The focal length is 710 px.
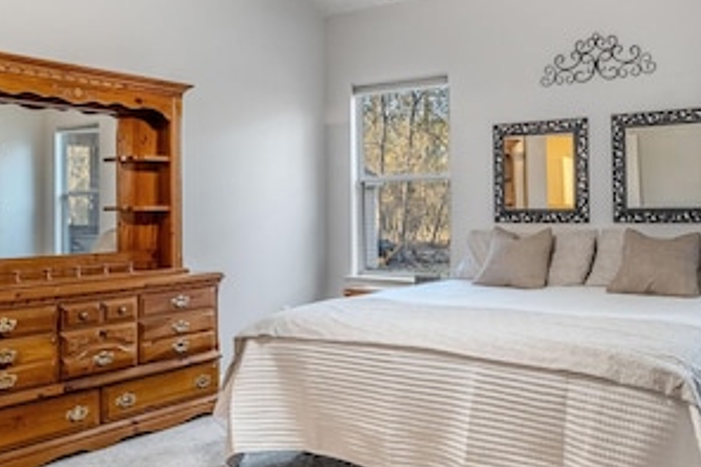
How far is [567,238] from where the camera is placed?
14.0 ft

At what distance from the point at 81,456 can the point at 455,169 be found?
290 cm

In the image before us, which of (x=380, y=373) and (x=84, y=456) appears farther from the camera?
(x=84, y=456)

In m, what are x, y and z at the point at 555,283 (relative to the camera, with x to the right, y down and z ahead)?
(1.23, 0.29, 4.15)

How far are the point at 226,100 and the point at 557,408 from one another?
328cm

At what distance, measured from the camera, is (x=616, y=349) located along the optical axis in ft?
7.38

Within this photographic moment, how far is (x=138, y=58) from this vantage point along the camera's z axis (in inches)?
171

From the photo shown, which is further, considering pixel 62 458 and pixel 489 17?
pixel 489 17

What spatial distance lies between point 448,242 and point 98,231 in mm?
2336

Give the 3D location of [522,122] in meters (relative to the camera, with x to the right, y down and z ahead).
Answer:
(1.15, -0.74, 4.63)

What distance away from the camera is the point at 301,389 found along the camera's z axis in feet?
9.86

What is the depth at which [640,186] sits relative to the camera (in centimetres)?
418

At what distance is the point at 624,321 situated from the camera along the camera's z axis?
8.78 ft

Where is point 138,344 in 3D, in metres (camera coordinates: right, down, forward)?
(-1.08, 0.57, 3.79)

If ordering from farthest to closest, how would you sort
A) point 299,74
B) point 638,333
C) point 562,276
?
point 299,74
point 562,276
point 638,333

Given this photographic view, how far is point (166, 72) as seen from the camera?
4.51 m

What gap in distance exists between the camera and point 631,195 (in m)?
4.21

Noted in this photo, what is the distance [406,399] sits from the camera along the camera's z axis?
268 cm

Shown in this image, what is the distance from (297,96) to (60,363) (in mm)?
2682

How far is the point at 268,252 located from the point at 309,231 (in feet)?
1.54

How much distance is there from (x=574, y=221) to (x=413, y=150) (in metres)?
1.40

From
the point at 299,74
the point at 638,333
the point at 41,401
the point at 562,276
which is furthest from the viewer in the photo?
the point at 299,74
